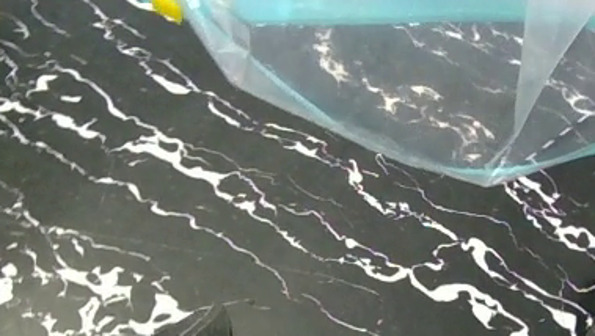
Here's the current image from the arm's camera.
How far away from the viewer does the point at (481, 292) sit?
approx. 43.2cm

distance from camera to the point at (44, 168)?
approx. 42.9cm

distance from camera to the point at (19, 143)?
approx. 43.7cm

The point at (69, 54) — depth?
approx. 49.1cm

Which one is deeper in the image, the point at (355, 316) or the point at (157, 132)?
the point at (157, 132)

what depth is the point at (83, 129) at
approx. 45.3cm

